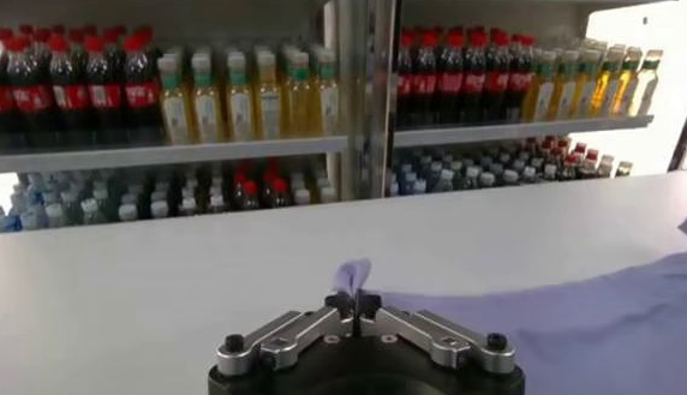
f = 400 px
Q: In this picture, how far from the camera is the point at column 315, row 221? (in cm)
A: 42.9 centimetres
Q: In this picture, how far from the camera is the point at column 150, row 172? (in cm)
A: 113.6 centimetres
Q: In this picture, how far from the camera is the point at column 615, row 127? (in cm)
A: 123.1 centimetres
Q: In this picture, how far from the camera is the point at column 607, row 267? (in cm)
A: 37.4 centimetres
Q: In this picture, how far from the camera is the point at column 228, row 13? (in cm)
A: 113.0 centimetres
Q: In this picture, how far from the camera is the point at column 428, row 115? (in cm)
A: 107.0 centimetres
